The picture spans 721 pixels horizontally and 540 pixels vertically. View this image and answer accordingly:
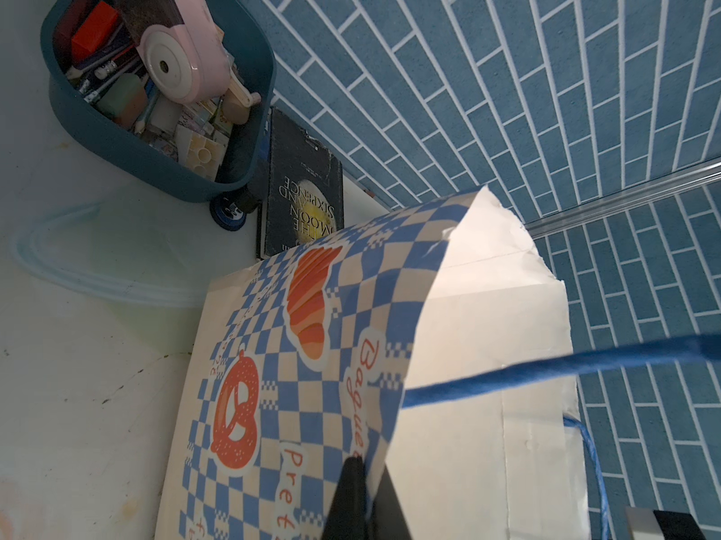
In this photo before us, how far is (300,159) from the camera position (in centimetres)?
46.1

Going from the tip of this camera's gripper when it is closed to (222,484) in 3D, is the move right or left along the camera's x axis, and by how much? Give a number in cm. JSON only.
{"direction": "left", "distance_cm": 6.8}

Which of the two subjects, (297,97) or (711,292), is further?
(711,292)

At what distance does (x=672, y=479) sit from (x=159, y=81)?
94.8 cm

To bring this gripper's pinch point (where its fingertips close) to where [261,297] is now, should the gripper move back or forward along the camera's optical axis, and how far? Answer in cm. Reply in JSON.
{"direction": "forward", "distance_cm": 8.0}

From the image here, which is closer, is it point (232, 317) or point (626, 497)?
point (232, 317)

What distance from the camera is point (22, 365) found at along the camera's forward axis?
0.216 metres

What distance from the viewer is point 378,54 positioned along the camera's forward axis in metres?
0.431

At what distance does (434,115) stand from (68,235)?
49.1 cm

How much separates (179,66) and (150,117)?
52 mm

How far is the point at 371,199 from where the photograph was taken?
0.636m

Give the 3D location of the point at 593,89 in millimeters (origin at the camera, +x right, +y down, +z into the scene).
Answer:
(355, -256, 473)

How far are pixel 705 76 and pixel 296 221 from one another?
2.065ft

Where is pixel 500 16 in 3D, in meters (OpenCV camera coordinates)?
(0.174, -0.292, 0.390)

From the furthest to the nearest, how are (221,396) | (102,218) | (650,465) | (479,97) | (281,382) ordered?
(650,465)
(479,97)
(102,218)
(221,396)
(281,382)

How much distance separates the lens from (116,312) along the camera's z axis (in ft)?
0.866

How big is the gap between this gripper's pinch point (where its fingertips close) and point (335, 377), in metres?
0.026

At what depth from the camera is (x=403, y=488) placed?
19.9cm

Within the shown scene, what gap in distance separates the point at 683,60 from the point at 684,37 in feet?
0.124

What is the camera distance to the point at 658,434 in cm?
54.8

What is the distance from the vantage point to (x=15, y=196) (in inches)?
9.32

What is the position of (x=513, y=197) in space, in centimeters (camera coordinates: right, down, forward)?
(35.2, -15.2, 69.7)

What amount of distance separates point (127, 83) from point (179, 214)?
0.361 ft

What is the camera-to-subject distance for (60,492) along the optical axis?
0.211 metres

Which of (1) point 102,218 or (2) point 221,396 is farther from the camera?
(1) point 102,218

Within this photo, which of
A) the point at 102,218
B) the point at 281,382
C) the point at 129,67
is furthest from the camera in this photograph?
the point at 129,67

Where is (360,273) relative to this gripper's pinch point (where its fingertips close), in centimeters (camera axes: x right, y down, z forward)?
(-0.2, -5.5, 1.3)
